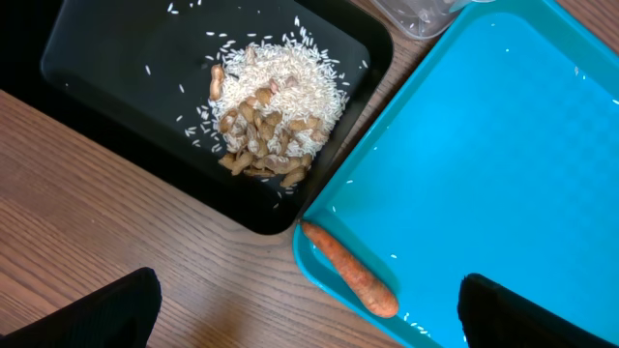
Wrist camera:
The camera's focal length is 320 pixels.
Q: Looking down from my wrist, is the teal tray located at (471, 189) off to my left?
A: no
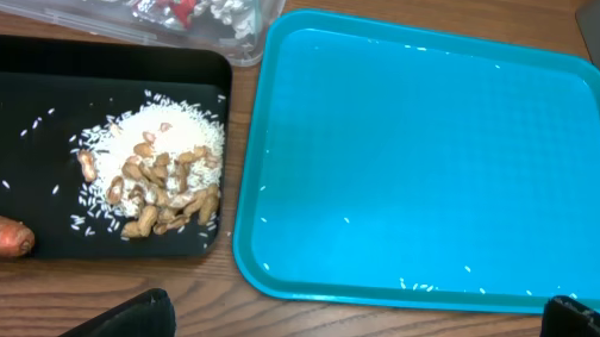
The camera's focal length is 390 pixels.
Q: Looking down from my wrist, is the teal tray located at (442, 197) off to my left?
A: no
